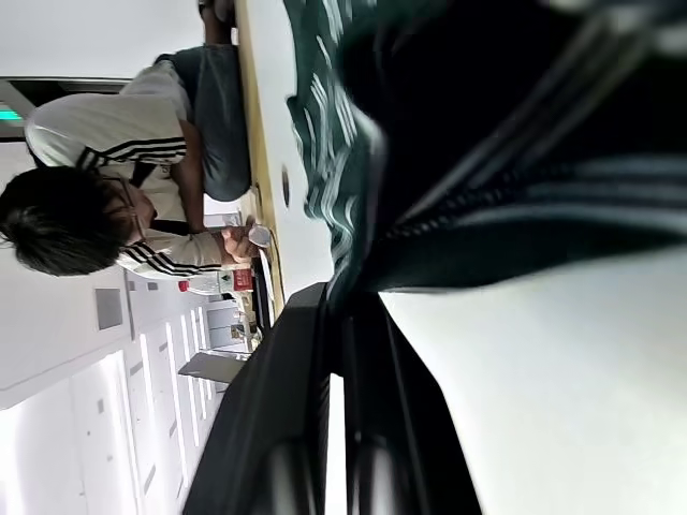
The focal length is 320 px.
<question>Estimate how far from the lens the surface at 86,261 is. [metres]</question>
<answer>It's 0.636 m away.</answer>
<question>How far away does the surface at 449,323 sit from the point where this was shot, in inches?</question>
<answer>It's roughly 4.1 in from the lens.</answer>
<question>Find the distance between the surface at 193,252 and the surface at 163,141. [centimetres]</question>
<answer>roughly 30.2 cm</answer>
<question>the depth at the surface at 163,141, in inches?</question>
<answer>The surface at 163,141 sits about 31.2 in away.</answer>
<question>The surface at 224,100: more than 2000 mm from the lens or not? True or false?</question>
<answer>false</answer>
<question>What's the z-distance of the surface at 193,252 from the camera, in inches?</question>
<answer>Roughly 37.2 in.</answer>
